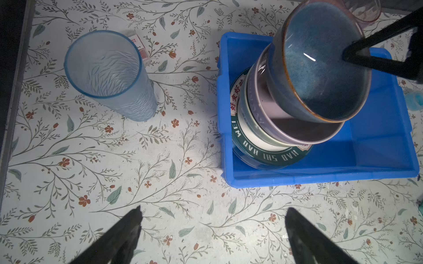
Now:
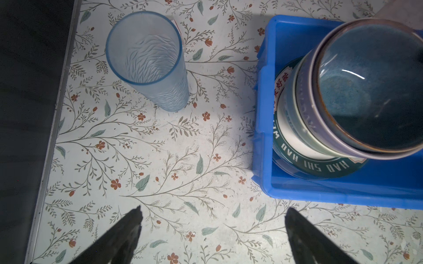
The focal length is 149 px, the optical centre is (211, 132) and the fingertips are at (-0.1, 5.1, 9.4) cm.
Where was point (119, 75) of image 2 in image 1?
[80, 90]
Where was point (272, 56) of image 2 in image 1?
[226, 66]
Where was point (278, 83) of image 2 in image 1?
[236, 88]
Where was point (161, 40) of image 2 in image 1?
[123, 55]
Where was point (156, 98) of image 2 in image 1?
[121, 109]
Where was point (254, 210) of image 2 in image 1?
[226, 204]
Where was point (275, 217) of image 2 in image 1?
[245, 208]
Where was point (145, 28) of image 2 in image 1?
[106, 44]
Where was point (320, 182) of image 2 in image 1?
[279, 171]
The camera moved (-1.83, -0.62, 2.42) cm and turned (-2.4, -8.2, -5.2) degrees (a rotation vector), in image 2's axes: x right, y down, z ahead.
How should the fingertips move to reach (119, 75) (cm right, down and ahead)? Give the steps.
Match in image 1: (80, 90)
Lens distortion: small
With the camera's turn undone = (80, 90) rotated by (2.4, 8.2, 5.2) degrees = (116, 78)
Shift in x = 116 − 119 = -3 px, too small to triangulate
Depth by eye ≈ 15.9 cm
Right of the camera ≈ -9.9 cm
Down from the camera ≈ -5.6 cm
Offset = (right, down, depth) − fingertips = (-9.9, -5.6, 15.9) − (-0.1, 5.1, 9.4) = (-9.8, -10.7, 6.5) cm
Would the fingertips close on that exact spot? no
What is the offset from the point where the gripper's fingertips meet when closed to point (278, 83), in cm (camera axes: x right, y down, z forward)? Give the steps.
Match in image 1: (236, 88)
Lens distortion: small, but non-square pixels can throw off triangulation
Depth by eye ≈ 26.0 cm
Right of the camera ≈ 11.7 cm
Down from the camera ≈ -8.0 cm
Offset = (right, down, depth) − fingertips = (11.7, -8.0, 26.0) − (-0.1, 5.1, 9.4) = (11.8, -13.1, 16.6) cm
Would the fingertips close on that exact spot? no
